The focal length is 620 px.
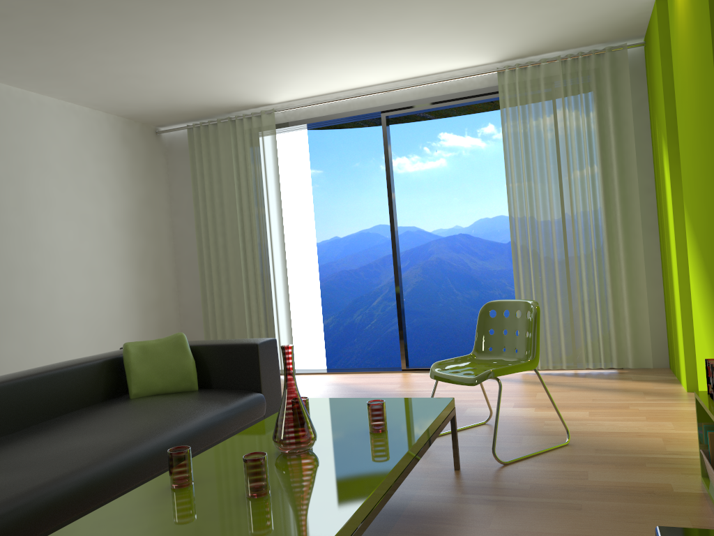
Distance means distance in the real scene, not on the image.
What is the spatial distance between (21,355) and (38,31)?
2387mm

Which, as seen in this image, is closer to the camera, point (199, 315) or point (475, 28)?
point (475, 28)

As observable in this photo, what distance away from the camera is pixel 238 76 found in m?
5.03

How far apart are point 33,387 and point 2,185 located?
2309 mm

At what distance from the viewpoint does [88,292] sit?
213 inches

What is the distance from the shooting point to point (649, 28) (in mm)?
4557

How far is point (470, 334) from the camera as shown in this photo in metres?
11.7

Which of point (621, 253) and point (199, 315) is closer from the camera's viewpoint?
point (621, 253)

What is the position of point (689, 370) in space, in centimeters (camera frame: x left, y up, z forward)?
(-222, -69, 413)

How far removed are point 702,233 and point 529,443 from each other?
1.41 meters

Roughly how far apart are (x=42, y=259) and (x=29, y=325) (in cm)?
54

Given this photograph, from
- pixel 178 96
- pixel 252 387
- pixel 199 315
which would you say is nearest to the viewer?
pixel 252 387

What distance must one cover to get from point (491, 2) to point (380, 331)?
8537mm

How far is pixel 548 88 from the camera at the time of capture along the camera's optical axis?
5.09 metres

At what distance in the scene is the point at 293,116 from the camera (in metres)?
6.05

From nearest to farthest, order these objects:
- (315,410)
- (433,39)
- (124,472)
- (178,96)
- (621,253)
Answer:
(124,472), (315,410), (433,39), (621,253), (178,96)

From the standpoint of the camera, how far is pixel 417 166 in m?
11.9

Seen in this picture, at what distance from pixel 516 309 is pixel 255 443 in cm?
171

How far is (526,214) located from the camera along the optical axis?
5210 millimetres

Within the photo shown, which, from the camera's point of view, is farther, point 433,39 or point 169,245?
point 169,245

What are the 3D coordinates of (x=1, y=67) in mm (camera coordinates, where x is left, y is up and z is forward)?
(2535, 1427, 4403)

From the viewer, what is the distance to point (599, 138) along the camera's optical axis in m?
4.97

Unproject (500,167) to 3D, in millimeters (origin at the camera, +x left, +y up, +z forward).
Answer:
(-2653, 1853, 11449)
